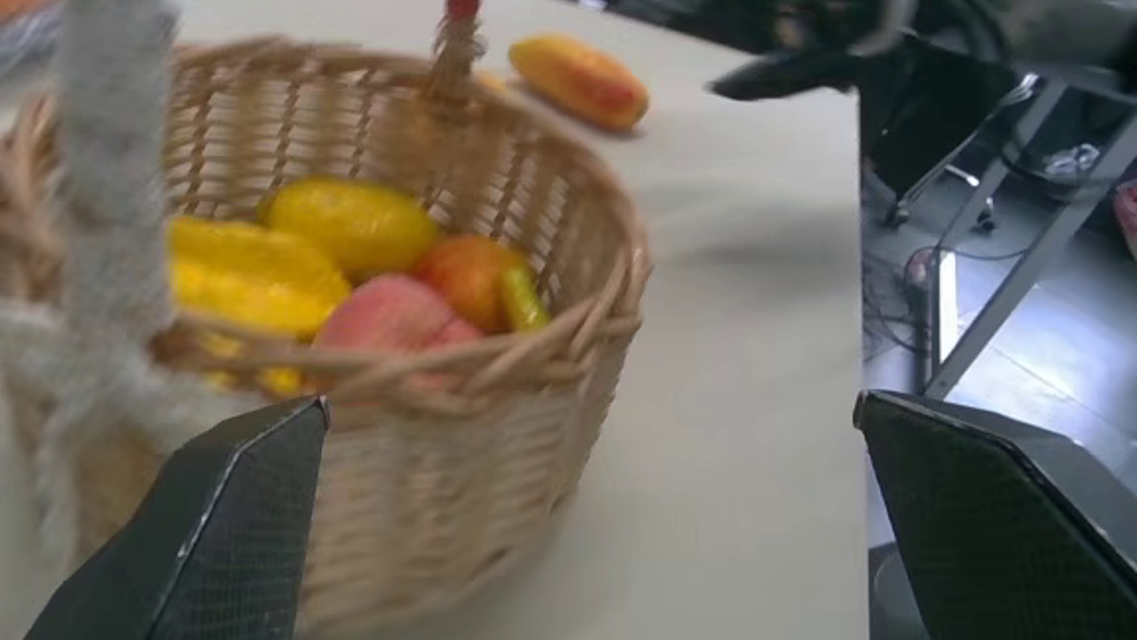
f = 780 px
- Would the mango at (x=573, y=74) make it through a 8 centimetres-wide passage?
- Yes.
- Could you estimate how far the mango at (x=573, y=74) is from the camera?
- Maybe 55.3 centimetres.
